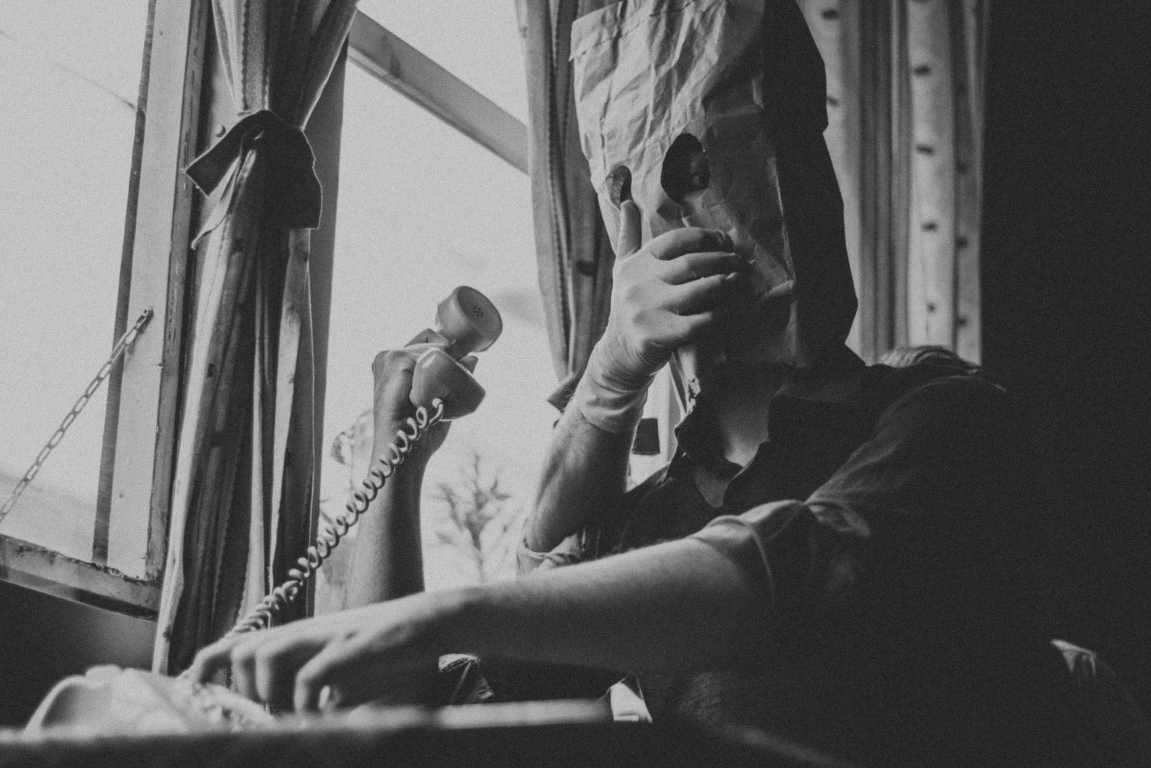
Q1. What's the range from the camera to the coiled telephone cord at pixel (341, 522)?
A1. ~197.3cm.

